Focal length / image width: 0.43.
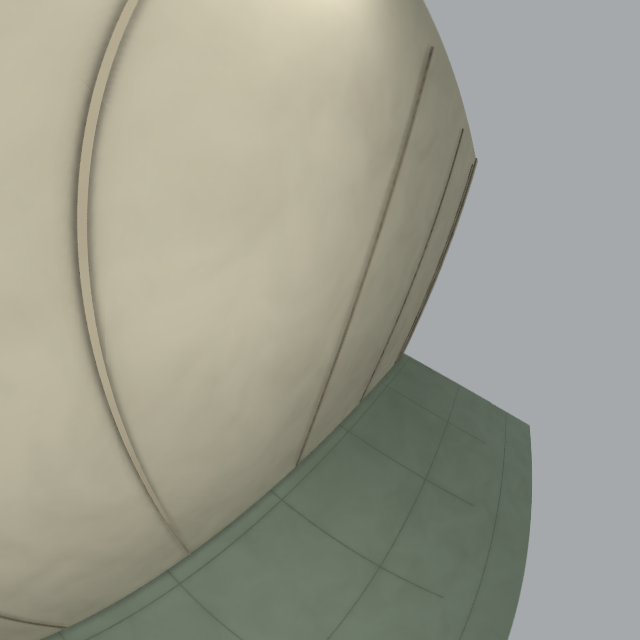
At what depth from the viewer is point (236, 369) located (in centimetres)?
79.0

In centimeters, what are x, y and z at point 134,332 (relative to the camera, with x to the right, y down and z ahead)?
(-36.1, 2.4, 44.9)

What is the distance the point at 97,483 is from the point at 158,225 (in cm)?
67.5

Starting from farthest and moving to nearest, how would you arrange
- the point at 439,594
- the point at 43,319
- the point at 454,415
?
the point at 454,415 > the point at 439,594 > the point at 43,319

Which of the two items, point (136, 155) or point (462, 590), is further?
point (462, 590)

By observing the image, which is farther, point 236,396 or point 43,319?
point 236,396

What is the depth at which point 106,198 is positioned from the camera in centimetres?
29.7

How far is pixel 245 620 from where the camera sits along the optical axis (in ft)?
2.803

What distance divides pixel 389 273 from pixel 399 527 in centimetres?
192.9

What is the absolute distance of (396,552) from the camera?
1.463 metres

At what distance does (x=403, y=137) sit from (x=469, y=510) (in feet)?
9.451

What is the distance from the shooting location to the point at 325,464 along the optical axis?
83.19 inches

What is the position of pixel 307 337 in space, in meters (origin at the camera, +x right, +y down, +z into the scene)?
(-0.050, 0.069, 1.085)

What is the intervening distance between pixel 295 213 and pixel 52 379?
675 millimetres

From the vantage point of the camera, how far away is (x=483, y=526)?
1.675m

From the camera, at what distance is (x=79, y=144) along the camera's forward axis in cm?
21.6

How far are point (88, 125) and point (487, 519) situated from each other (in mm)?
3230

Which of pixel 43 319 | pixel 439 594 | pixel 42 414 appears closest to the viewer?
pixel 43 319

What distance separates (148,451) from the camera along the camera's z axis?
59.8 centimetres

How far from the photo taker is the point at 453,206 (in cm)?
244.0

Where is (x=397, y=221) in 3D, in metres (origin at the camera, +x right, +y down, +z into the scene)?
(0.398, -0.506, 1.307)

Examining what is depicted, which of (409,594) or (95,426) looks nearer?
(95,426)

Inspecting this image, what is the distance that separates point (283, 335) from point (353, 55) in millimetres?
913
